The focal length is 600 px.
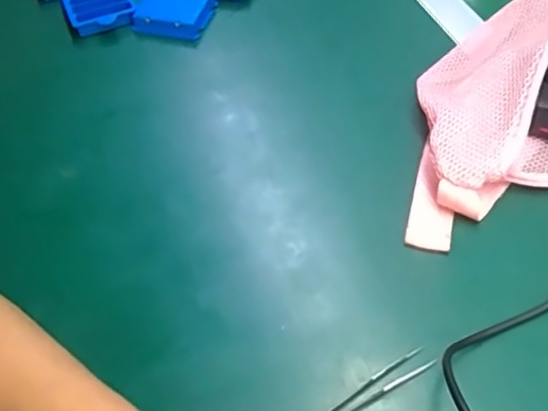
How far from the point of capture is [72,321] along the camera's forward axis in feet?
1.28

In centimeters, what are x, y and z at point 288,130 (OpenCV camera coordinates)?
(1.2, -6.1, 49.1)

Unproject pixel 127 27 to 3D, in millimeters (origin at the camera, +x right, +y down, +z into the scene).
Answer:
(-139, -169, 570)

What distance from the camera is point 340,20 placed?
22.66 inches

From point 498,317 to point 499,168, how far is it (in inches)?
4.20

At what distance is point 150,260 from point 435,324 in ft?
0.64

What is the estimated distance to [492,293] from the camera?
0.39 meters

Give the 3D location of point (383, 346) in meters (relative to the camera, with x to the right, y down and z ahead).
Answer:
(0.068, 0.087, 0.372)

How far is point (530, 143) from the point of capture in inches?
18.00

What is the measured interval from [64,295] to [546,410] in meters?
0.31

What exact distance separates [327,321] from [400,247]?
77 mm

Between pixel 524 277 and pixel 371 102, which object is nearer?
pixel 524 277

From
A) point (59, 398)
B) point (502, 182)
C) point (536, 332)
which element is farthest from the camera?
point (502, 182)

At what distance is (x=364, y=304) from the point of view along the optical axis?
0.39 meters

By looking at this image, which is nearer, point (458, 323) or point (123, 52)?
point (458, 323)

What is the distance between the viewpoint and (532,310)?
14.97 inches

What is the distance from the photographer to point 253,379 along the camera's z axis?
363mm

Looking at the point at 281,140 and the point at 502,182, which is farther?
the point at 281,140

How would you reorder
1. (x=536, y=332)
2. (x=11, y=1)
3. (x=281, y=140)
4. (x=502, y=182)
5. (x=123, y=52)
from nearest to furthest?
(x=536, y=332)
(x=502, y=182)
(x=281, y=140)
(x=123, y=52)
(x=11, y=1)

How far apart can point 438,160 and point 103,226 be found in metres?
0.25

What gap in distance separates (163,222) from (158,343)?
97 millimetres

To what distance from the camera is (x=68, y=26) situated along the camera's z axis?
0.57 metres

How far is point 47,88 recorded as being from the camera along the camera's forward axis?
529mm
